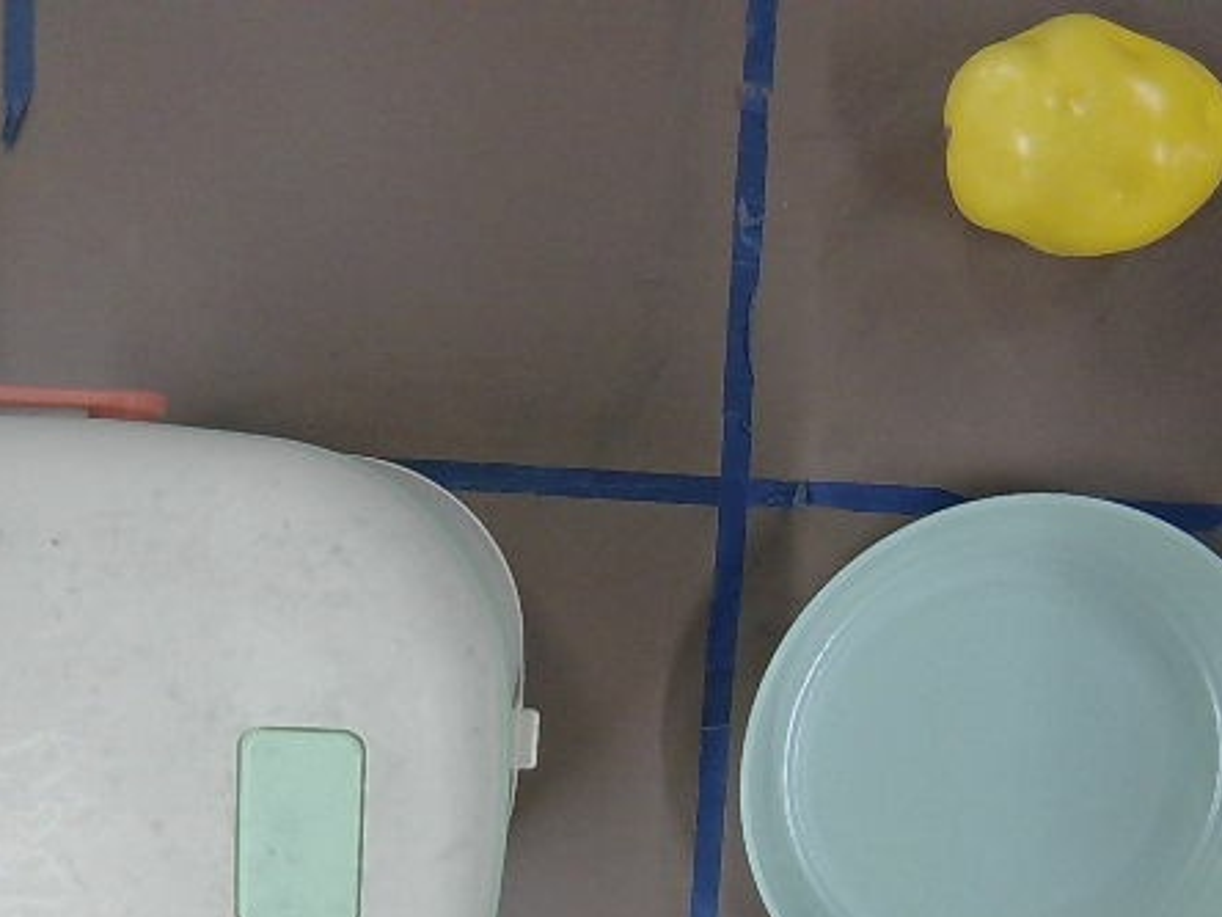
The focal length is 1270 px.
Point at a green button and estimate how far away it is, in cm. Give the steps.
Location: (304, 777)
Edges: (238, 833), (361, 833)
Size in pixels = 361 − 238 = 123 px
Real size ≈ 2.6 cm
Distance = focal length × real size ÷ size in pixels = 1270 × 2.6 ÷ 123 = 26.8 cm
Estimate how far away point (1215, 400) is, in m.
0.443
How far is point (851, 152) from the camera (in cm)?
42.6
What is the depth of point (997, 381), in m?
0.439
